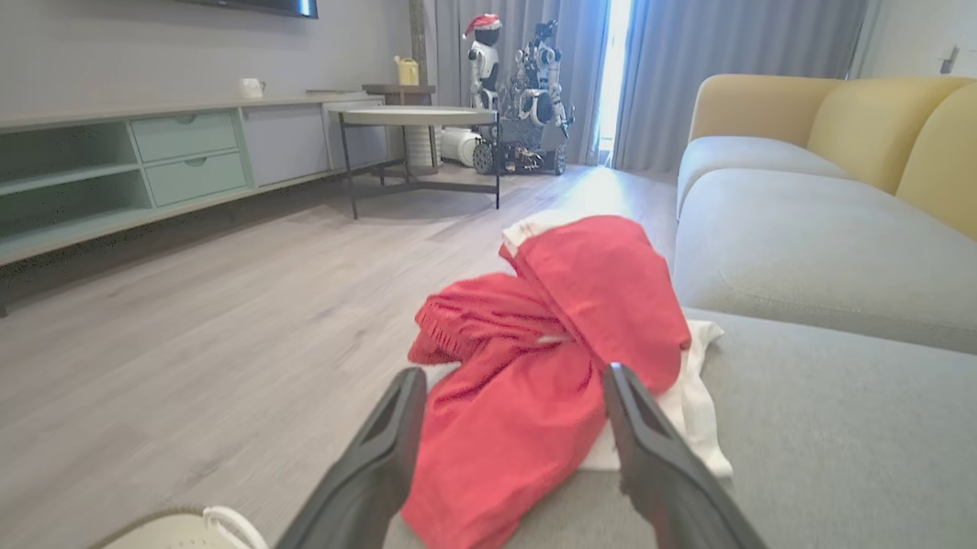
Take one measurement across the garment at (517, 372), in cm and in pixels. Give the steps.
True size ~ 14.3 cm
Edge pixels: (441, 292), (589, 448)
Size in pixels = sqrt((589 - 441)**2 + (448 - 292)**2) = 215 px
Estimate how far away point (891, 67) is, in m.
2.24
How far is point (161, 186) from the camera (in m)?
1.56
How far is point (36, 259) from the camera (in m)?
1.61
